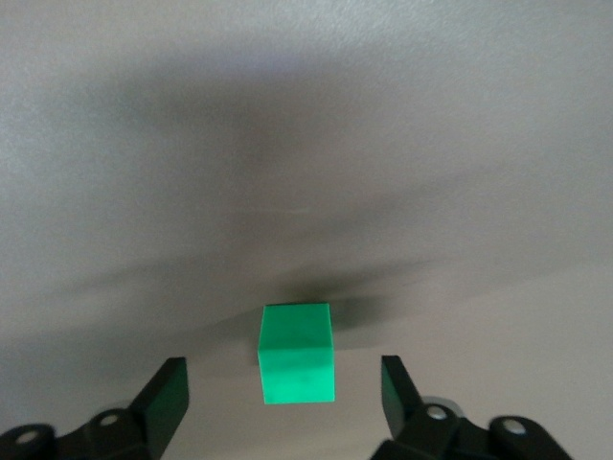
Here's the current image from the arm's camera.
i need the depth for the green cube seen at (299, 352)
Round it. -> 17 cm.
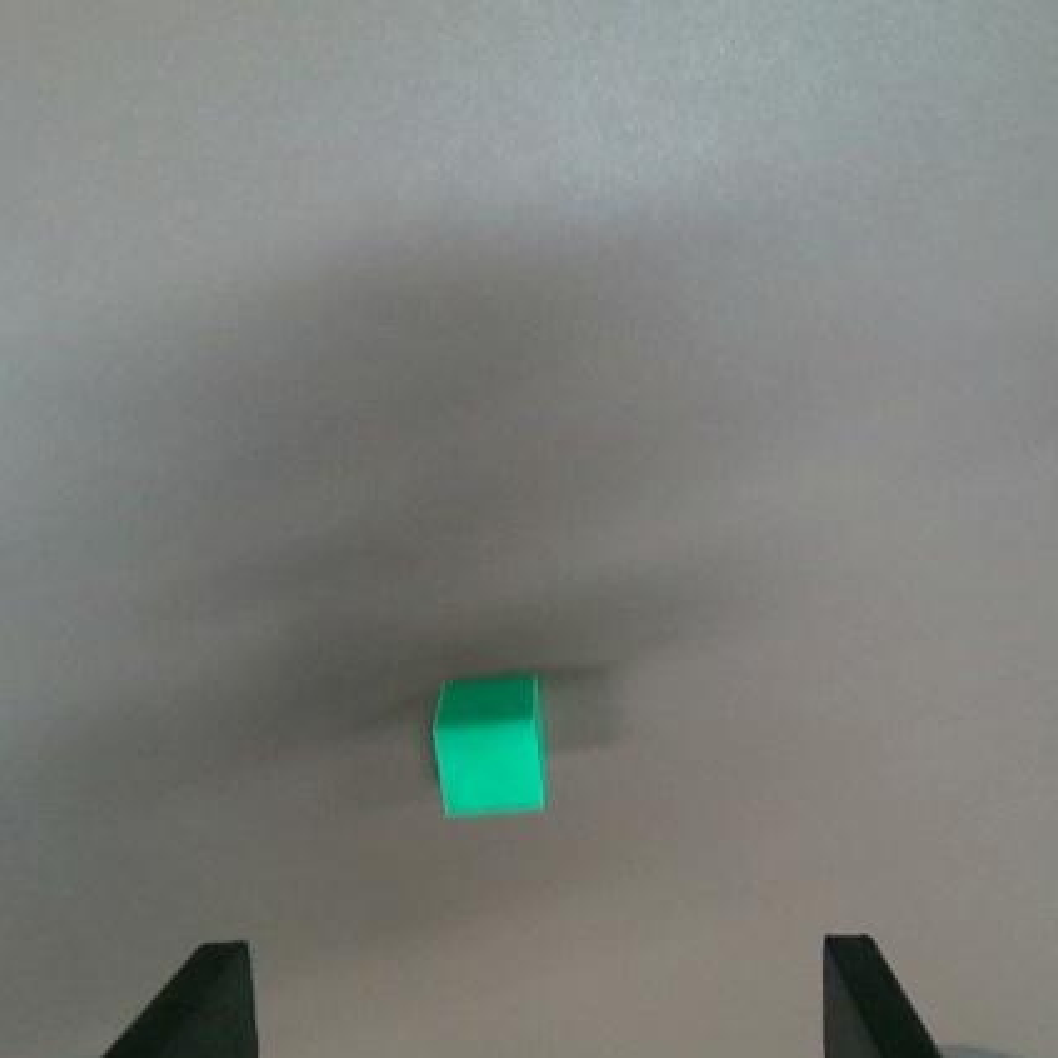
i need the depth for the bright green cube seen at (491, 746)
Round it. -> 33 cm.
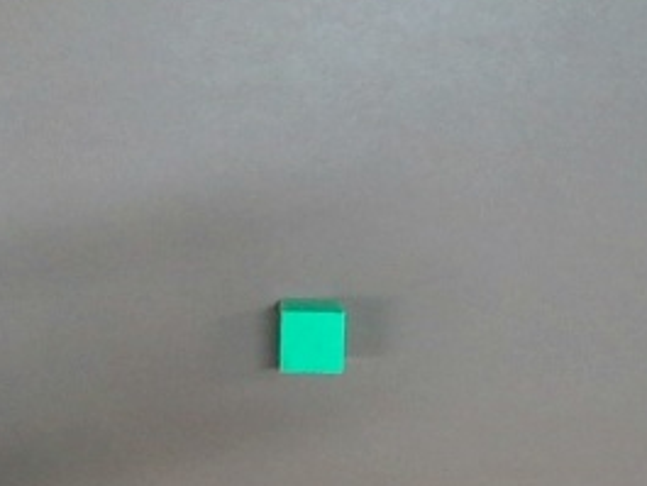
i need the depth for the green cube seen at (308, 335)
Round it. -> 53 cm.
